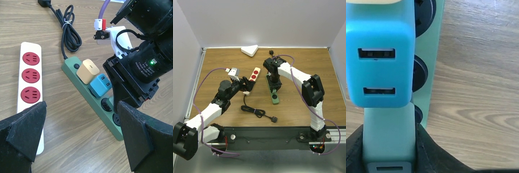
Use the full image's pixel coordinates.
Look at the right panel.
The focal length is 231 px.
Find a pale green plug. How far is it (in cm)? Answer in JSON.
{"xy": [388, 138], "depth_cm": 11.5}
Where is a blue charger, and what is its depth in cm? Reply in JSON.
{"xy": [377, 68], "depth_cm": 8.2}
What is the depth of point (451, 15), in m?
0.150
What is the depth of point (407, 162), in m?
0.112
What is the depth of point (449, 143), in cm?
26.7
